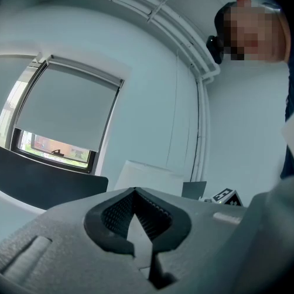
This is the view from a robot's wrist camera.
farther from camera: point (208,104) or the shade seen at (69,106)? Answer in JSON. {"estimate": "point (208,104)"}
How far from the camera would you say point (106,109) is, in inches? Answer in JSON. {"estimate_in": 24.3}
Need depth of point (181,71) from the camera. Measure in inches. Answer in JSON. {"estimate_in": 38.2}
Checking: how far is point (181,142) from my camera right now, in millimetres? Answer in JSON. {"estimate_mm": 892}
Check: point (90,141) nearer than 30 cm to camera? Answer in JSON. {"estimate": false}
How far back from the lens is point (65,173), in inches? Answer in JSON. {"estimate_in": 10.8}
